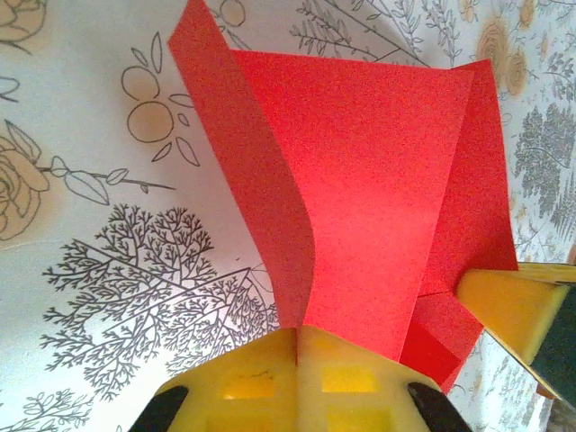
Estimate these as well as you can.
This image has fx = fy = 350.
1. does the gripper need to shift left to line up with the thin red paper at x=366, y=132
no
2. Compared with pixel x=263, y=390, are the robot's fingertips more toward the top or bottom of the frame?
Top.
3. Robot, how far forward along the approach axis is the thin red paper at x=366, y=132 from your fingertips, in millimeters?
50 millimeters.
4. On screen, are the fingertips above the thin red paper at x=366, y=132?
No.
